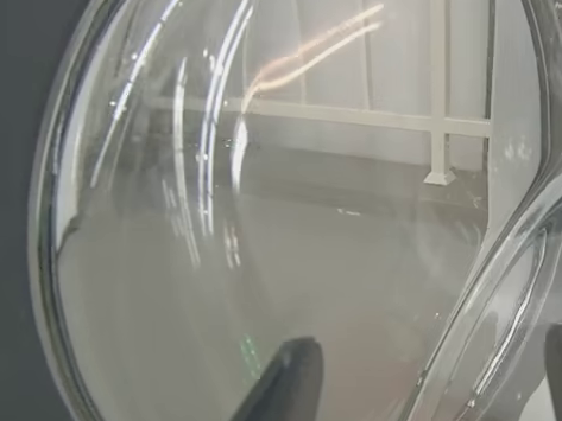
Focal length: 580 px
Work out how far the spot at (118, 324) is from the camera's viewpoint.
Approximately 177 millimeters
How far does the camera sit from the spot at (71, 115)?
Approximately 162 millimeters
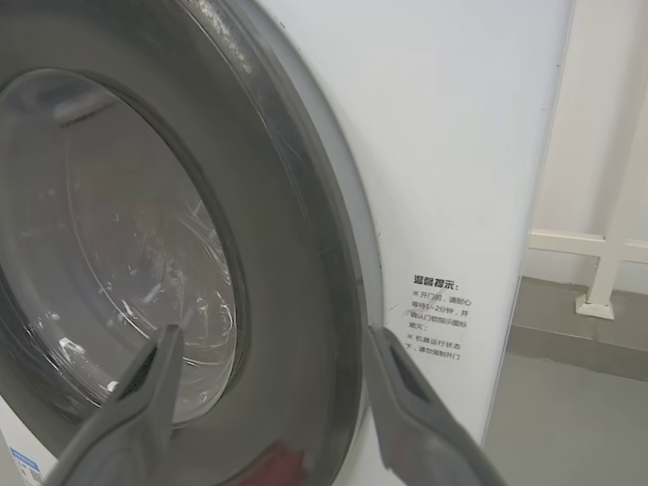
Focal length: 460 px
Work out how far the spot at (100, 6) is from the camera's viewpoint.
Approximately 213 millimeters
How far does the camera sit from the spot at (574, 235)?
Approximately 900 millimeters
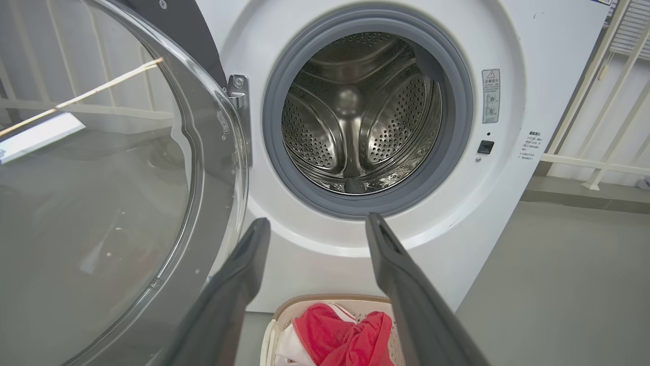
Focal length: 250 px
Work out how far the spot at (426, 353) is from the camera's viewpoint.
Approximately 54 millimeters
How far does the camera sit from the spot at (580, 15)?
Approximately 291 millimeters
